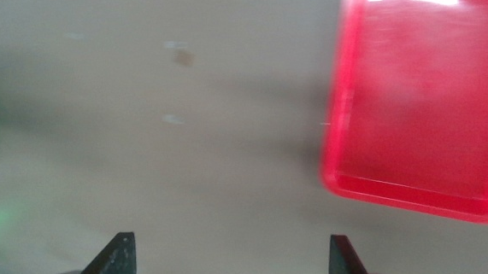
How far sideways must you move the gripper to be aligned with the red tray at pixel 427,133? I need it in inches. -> right by 10.4 in
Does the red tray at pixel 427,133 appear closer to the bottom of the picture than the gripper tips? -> no
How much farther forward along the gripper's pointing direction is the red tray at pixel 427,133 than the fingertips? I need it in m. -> 0.320 m
